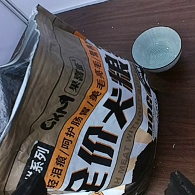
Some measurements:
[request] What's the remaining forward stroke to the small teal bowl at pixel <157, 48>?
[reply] Something like 0.371 meters.
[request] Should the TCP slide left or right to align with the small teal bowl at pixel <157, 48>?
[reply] Easy: right.
